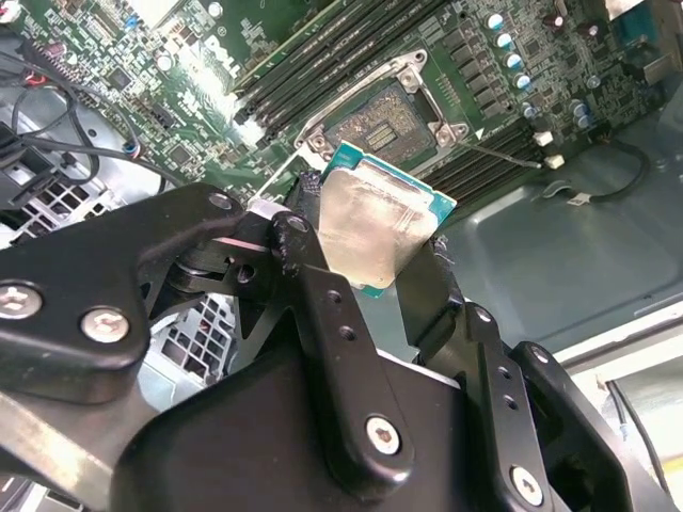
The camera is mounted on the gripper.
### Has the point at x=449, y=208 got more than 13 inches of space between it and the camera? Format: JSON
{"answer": false}

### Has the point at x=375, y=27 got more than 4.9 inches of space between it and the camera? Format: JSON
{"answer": true}

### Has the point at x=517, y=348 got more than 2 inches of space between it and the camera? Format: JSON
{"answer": true}

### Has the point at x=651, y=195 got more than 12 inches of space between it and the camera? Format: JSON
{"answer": false}

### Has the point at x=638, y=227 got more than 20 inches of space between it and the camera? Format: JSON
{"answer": false}

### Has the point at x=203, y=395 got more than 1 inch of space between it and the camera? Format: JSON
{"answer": true}

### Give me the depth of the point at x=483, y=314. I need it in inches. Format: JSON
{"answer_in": 4.7}

